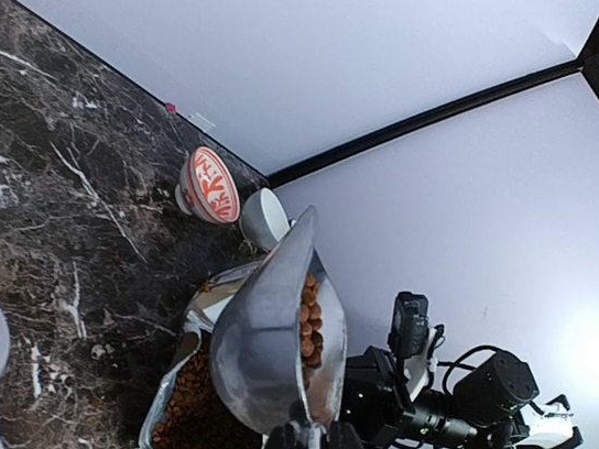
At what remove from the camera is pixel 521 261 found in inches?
30.92

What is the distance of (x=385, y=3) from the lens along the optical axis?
0.536m

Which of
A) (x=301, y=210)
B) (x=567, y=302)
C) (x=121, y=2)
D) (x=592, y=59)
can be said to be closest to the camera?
(x=121, y=2)

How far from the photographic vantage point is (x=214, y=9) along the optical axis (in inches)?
18.16

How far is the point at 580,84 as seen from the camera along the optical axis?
0.799 meters

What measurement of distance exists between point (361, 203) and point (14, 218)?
80.7 cm

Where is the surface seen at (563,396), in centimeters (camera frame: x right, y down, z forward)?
(42.5, 27.3, 46.0)

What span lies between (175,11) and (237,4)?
0.285ft

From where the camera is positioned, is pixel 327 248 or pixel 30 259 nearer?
pixel 30 259

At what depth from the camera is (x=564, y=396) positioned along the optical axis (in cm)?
45.7

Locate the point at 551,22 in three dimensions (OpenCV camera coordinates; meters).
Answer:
(0.563, -0.463, 0.638)

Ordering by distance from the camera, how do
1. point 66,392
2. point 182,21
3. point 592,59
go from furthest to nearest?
point 592,59
point 182,21
point 66,392

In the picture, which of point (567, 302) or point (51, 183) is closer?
point (51, 183)

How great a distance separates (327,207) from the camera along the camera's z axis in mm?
983

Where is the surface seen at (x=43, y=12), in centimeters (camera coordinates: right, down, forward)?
(-32.1, -26.9, 34.8)

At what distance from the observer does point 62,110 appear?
34.1 cm

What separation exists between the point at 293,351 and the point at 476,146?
0.933 metres

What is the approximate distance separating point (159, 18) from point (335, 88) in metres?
0.394

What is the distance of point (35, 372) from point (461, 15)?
0.803m

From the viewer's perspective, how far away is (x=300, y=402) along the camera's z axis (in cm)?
9.1

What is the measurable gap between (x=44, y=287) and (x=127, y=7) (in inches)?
14.35

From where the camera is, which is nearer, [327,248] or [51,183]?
[51,183]

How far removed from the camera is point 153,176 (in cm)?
47.8
